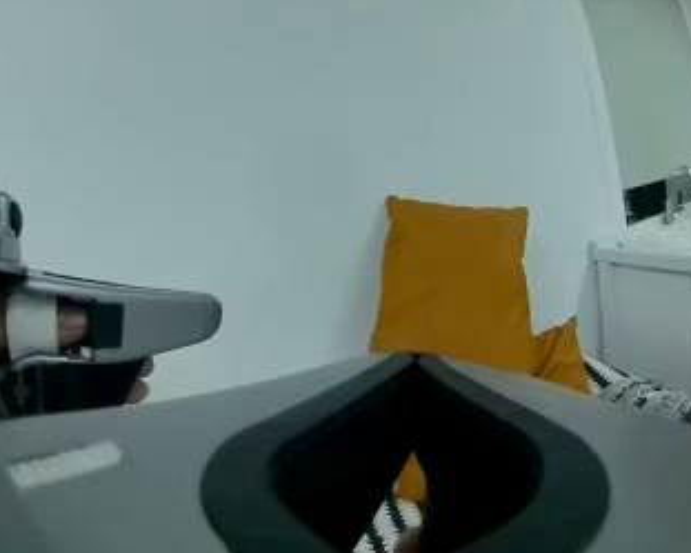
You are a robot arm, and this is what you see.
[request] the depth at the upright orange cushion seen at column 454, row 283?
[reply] Approx. 76.0 centimeters.
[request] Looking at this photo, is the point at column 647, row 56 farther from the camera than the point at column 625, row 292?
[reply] Yes.
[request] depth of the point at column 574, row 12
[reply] Approx. 87.5 centimeters.
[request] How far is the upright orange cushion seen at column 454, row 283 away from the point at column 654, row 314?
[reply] Approx. 79.7 centimeters.
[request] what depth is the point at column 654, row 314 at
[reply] Approx. 86.8 centimeters.
